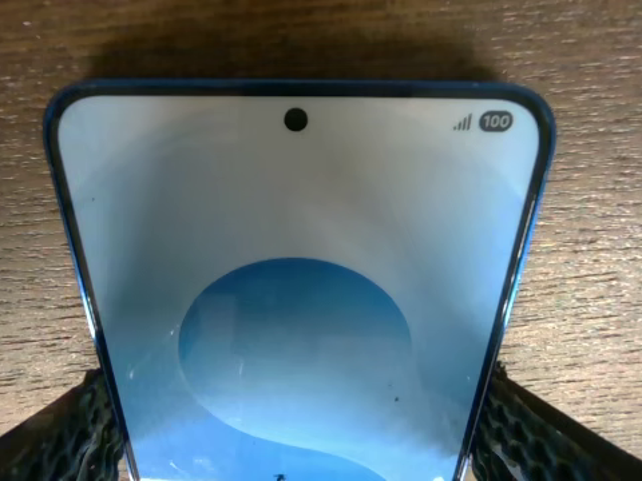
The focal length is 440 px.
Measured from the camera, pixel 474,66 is 7 centimeters away.
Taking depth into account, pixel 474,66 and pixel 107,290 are 7 centimeters apart.
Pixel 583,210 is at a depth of 8 centimeters.
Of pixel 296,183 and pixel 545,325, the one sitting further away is pixel 545,325.
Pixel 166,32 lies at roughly 6 centimeters from the camera.
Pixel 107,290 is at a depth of 7 centimeters.
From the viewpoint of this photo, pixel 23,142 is 7 centimeters away.
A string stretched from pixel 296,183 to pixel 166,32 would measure 3 centimeters.
